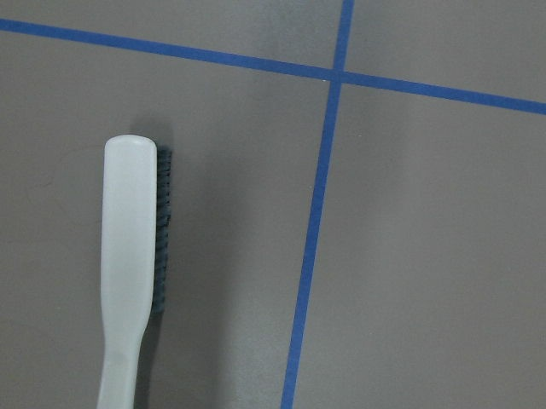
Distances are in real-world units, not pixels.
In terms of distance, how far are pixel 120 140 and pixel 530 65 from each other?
354mm

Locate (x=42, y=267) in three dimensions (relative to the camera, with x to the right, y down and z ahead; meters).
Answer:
(-0.197, 0.055, 0.335)

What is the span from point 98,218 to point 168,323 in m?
0.107

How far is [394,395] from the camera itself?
0.337m

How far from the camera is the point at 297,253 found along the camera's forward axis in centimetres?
33.7

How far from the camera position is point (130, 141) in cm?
32.2

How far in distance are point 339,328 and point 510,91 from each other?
0.252 m

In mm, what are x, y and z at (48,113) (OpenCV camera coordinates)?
(-193, -76, 336)

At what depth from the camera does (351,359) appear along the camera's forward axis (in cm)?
33.7

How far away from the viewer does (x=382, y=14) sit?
1.112ft

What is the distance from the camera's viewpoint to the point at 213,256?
336mm

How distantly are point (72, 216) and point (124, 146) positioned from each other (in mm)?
78

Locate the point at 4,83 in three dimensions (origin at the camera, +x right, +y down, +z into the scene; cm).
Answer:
(-23.0, -10.3, 33.5)

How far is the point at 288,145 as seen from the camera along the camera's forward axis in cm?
33.8

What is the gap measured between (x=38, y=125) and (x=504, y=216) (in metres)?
0.406

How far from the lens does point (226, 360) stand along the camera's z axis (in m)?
0.335

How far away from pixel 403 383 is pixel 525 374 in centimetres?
10.6

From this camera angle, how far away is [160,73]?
0.337 meters
